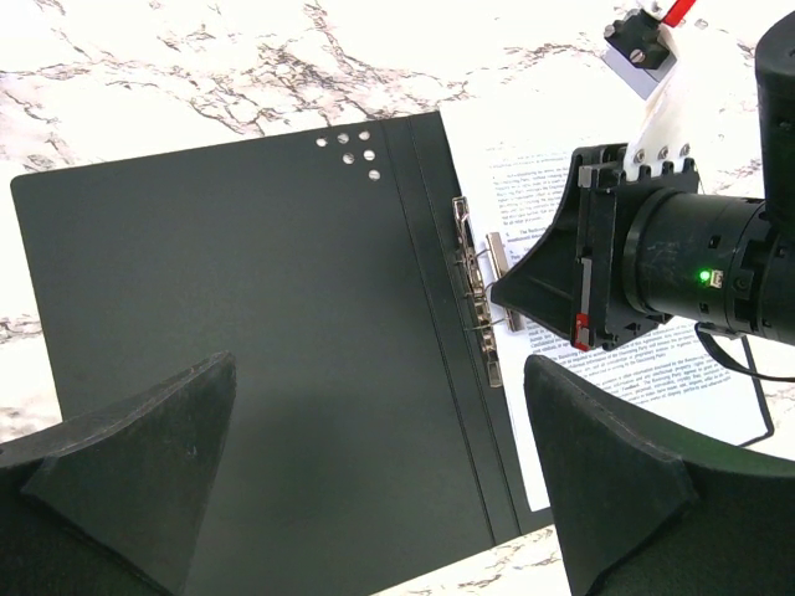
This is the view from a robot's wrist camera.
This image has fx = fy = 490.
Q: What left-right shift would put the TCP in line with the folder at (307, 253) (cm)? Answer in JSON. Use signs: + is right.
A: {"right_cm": -5.6}
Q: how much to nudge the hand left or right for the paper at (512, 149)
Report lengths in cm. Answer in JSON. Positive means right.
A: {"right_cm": 9.0}
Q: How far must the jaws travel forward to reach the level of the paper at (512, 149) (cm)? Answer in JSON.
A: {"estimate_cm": 24.2}
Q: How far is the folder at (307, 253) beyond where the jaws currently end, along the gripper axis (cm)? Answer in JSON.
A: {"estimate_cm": 15.3}
